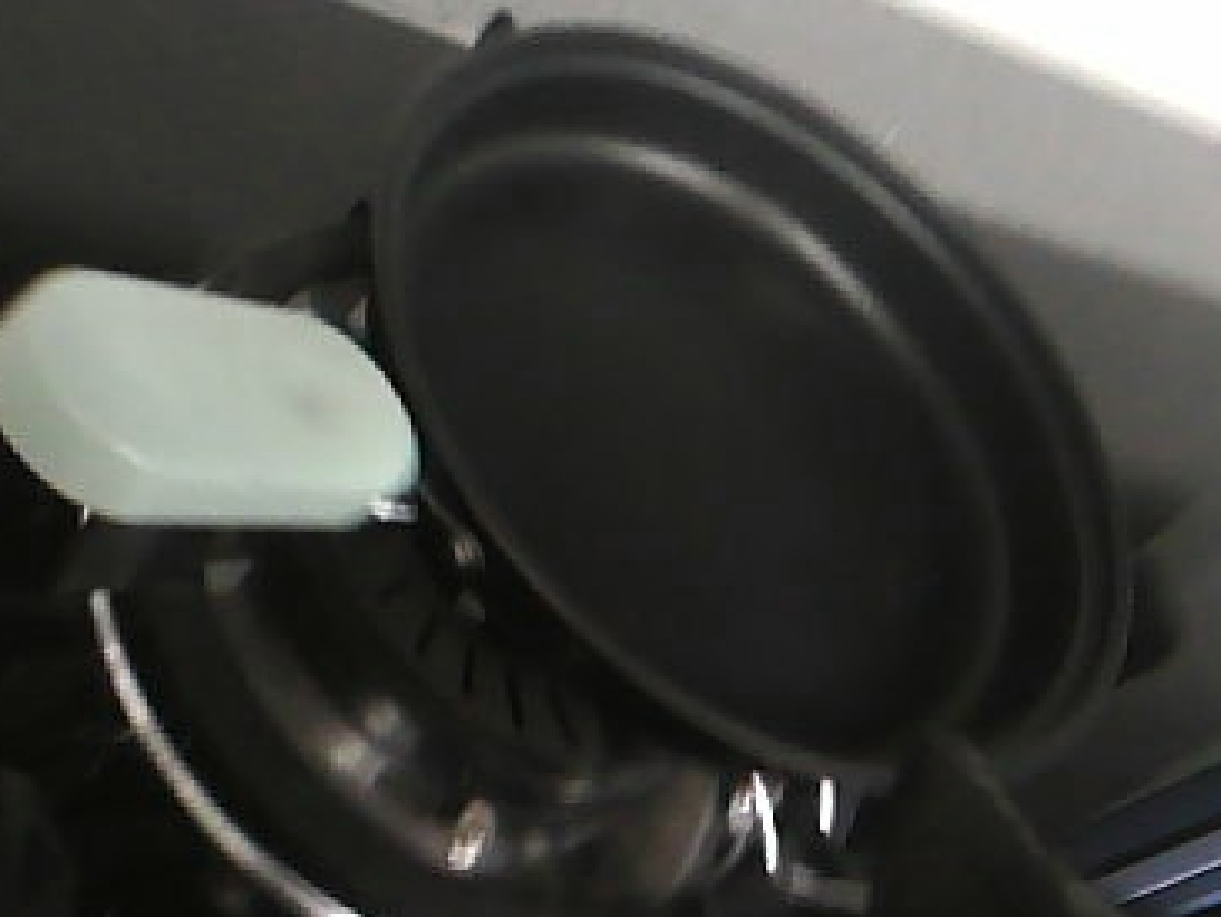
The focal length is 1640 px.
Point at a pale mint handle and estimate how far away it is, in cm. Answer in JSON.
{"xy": [165, 403], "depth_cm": 20.3}
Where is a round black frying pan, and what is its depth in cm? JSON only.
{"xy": [737, 403], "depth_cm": 32.9}
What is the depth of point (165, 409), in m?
0.202
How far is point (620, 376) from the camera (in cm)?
31.4
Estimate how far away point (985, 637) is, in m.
0.311
